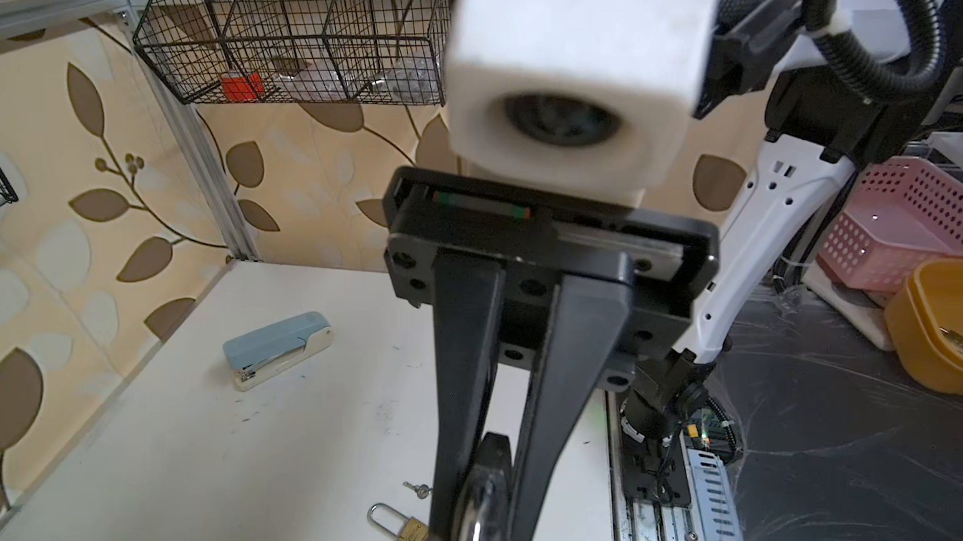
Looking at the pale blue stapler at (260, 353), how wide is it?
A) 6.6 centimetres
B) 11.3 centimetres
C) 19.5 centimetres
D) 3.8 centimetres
A) 6.6 centimetres
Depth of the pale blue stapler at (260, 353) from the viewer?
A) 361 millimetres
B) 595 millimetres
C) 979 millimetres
B) 595 millimetres
